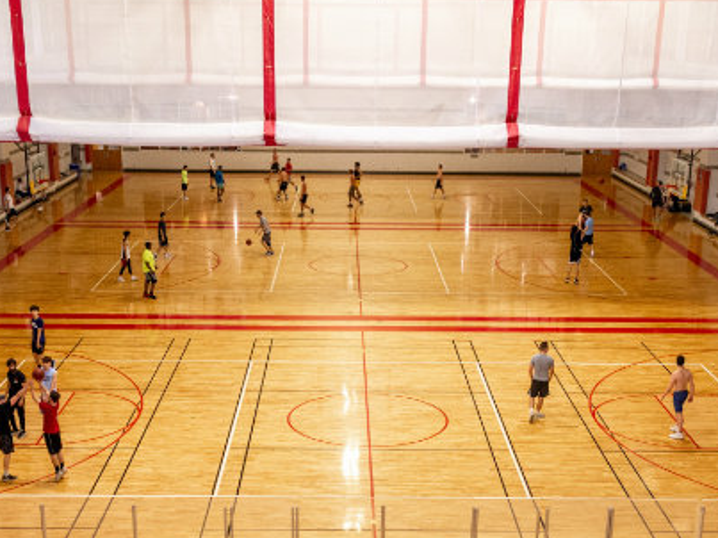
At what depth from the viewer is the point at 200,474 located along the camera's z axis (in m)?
13.3

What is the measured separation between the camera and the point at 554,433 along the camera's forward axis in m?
15.0

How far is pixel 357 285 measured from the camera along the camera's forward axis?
23.7m

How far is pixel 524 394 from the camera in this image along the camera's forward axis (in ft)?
54.9

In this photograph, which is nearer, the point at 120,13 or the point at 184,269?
the point at 120,13

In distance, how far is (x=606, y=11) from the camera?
8.97 meters

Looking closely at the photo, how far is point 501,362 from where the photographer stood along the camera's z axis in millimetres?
18401

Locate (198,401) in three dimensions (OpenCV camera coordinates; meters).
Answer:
(-3.01, 2.50, 16.17)

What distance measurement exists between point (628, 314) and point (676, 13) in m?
13.5

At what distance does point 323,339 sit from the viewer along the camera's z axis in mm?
19625

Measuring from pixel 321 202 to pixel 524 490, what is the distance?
77.4 feet

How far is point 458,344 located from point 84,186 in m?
24.5

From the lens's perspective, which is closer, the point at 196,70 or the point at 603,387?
the point at 196,70

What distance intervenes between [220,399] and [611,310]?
35.0 feet

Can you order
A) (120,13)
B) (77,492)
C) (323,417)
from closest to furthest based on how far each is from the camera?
(120,13) < (77,492) < (323,417)

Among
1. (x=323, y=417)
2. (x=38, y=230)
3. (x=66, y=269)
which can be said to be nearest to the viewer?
(x=323, y=417)

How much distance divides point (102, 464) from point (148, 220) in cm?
1869

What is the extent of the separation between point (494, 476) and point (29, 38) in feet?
29.6

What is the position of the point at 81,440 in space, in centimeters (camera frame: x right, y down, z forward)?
(-470, 291, 1453)

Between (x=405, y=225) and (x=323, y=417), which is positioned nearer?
(x=323, y=417)

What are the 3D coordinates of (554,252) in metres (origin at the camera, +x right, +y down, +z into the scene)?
(6.28, -0.53, 27.80)

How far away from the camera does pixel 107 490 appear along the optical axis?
42.0 feet

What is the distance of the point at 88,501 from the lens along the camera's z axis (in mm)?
9874
